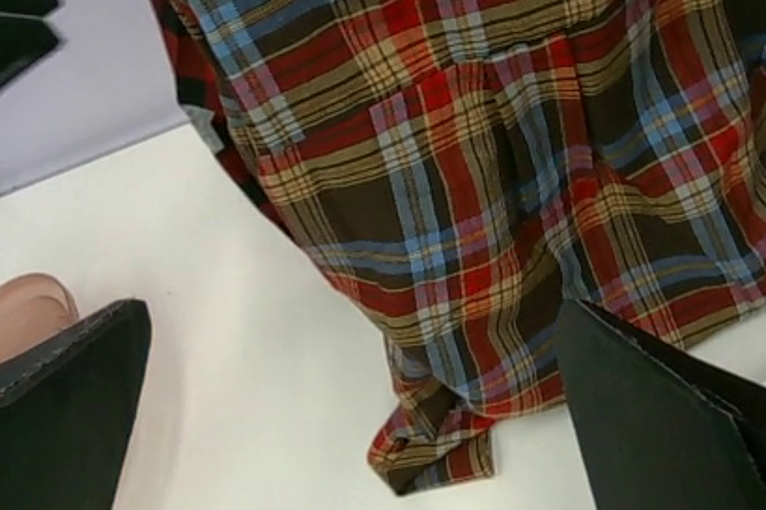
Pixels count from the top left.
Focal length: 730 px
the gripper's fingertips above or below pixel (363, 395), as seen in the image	above
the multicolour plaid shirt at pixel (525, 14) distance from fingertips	28 centimeters
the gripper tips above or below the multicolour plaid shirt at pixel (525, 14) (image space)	below
